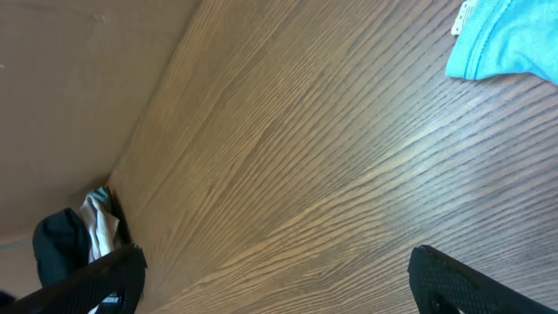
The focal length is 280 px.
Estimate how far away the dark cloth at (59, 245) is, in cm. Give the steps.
True size ≈ 12.9 cm
Endpoints: (35, 256), (87, 234)
Size in pixels = √((87 - 35)² + (256 - 234)²) = 56 px
Depth = focal length × true size / size in pixels = 280 × 12.9 / 56 = 64.5 cm
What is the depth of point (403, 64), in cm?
26.6
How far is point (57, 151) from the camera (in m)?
0.583
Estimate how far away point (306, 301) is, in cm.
36.1
